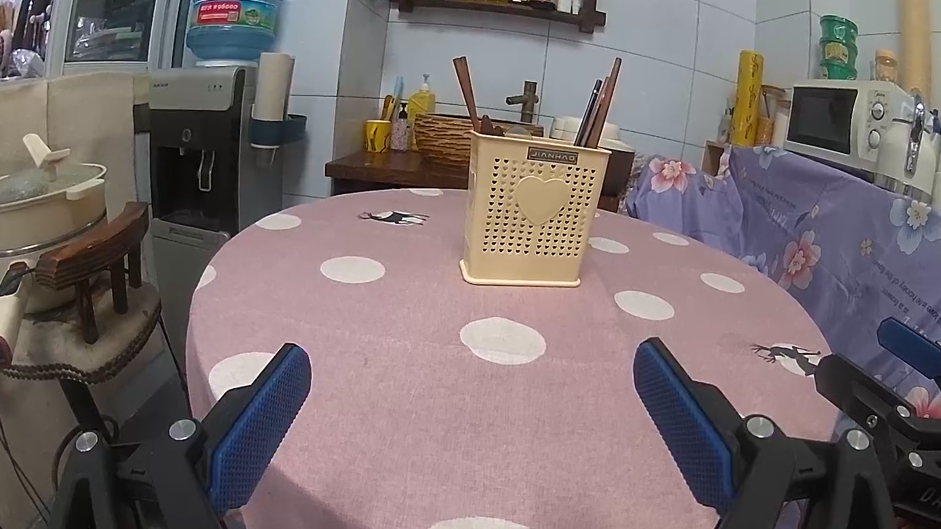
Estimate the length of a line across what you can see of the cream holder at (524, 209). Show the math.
Physical size ≈ 13.5 cm
Edges: (467, 207), (593, 218)
Apparent size = √((593 - 467)² + (218 - 207)²) = 126 px
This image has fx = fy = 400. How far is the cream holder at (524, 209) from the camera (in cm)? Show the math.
Depth = focal length · physical size / apparent size = 400 · 13.5 / 126 = 42.9 cm
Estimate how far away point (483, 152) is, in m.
0.38
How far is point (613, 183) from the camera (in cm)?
99.9
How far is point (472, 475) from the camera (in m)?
0.19
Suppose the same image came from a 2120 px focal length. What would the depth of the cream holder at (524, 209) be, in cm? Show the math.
Depth = focal length · physical size / apparent size = 2120 · 13.5 / 126 = 227.1 cm
